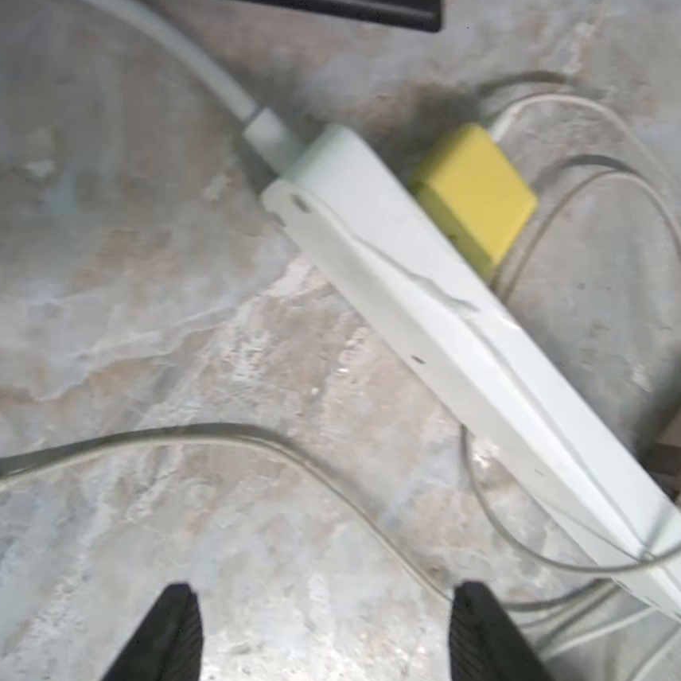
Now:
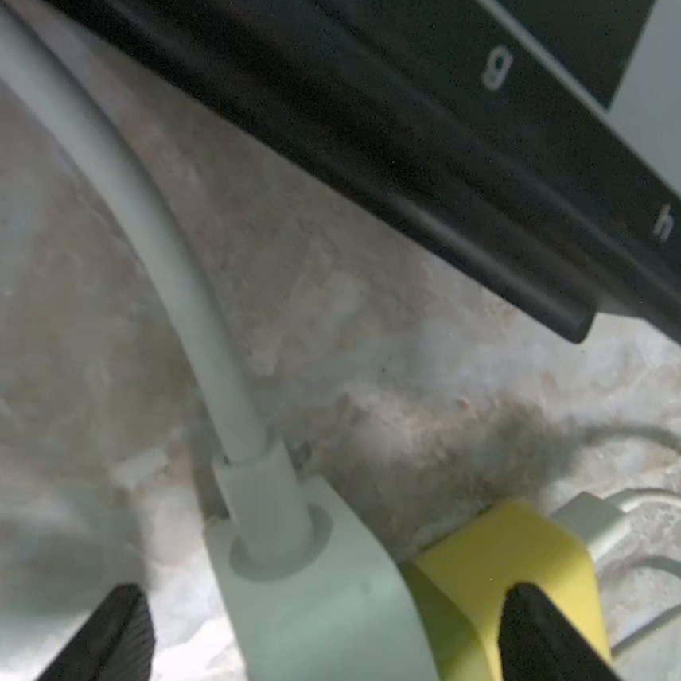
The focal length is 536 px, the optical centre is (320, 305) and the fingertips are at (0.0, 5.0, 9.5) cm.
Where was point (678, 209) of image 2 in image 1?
out of view
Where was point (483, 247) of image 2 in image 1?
out of view
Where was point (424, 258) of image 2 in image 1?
[319, 19]
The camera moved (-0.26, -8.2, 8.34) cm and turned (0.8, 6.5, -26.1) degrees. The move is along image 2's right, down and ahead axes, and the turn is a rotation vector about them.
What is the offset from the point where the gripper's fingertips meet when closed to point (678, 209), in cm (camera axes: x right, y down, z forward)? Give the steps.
In image 1: out of view, so can't triangulate
Estimated depth ≈ 8.9 cm
Right of the camera = (x - centre x) · depth / focal length = (678 - 320) · 8.9 / 536 = 5.9 cm
Down from the camera = (y - centre y) · depth / focal length = (209 - 305) · 8.9 / 536 = -1.6 cm
From the fingertips = (right, down, depth) - fingertips = (5.9, -1.6, 8.9) - (0.0, 5.0, 9.5) = (5.9, -6.6, -0.6) cm
Is that point where the fingertips would close? no
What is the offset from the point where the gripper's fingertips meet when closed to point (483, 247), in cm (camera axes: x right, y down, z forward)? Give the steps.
In image 1: out of view, so can't triangulate
Estimated depth ≈ 11.6 cm
Right of the camera = (x - centre x) · depth / focal length = (483 - 320) · 11.6 / 536 = 3.5 cm
Down from the camera = (y - centre y) · depth / focal length = (247 - 305) · 11.6 / 536 = -1.3 cm
From the fingertips = (right, down, depth) - fingertips = (3.5, -1.3, 11.6) - (0.0, 5.0, 9.5) = (3.5, -6.3, 2.1) cm
Is that point where the fingertips would close? no
